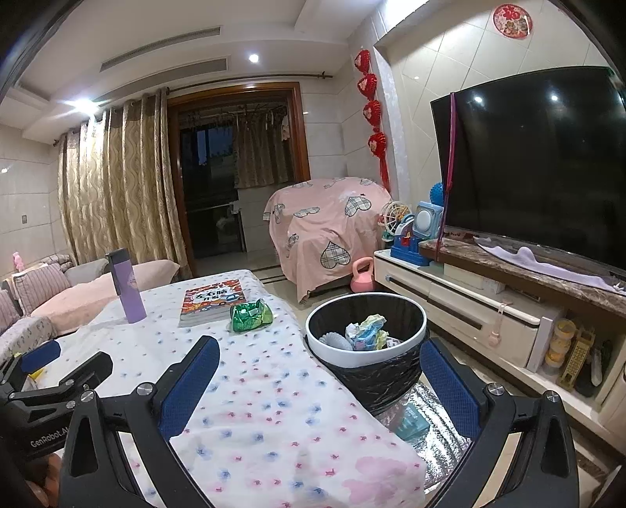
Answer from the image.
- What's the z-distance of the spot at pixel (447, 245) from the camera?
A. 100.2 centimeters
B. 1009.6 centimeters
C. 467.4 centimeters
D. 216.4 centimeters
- A
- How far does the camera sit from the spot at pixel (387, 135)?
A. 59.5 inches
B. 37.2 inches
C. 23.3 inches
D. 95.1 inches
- A
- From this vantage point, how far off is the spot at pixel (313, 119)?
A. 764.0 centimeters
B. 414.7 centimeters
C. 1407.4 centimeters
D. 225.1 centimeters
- D
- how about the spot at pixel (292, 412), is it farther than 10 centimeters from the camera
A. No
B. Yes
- B
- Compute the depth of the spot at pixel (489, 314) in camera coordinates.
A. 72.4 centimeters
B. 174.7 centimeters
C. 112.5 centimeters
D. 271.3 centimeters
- A
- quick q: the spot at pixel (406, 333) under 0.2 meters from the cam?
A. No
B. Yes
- A
